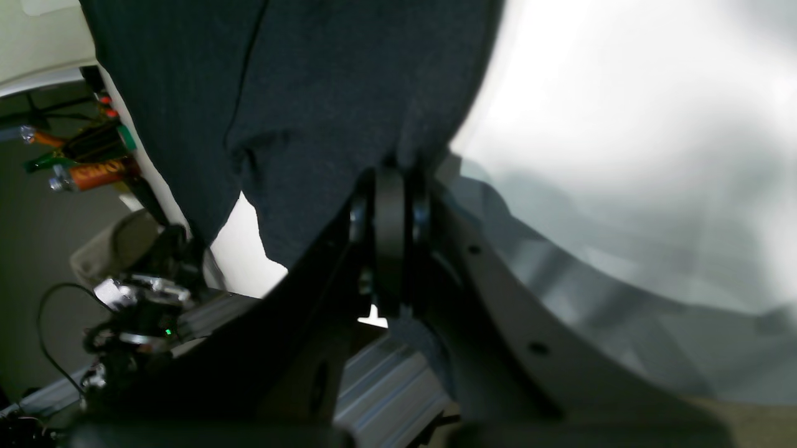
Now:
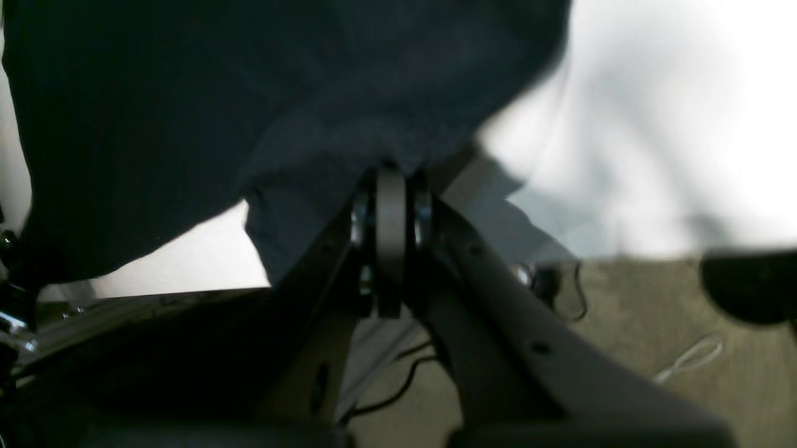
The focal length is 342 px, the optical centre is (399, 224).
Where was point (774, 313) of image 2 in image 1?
out of view
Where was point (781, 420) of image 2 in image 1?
out of view
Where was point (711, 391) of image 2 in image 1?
out of view
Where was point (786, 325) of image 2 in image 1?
out of view
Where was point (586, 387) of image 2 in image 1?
on the gripper
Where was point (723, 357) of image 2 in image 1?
out of view
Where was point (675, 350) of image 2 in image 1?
out of view
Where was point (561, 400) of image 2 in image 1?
on the gripper
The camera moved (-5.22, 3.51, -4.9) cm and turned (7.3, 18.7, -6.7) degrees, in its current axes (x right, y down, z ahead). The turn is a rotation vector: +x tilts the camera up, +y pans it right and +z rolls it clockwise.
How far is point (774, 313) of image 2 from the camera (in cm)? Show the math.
Same point in image 1: out of view, so can't triangulate
Estimated depth ≈ 65.2 cm
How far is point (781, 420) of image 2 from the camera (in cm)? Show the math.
Same point in image 1: out of view, so can't triangulate
Estimated depth ≈ 71.6 cm
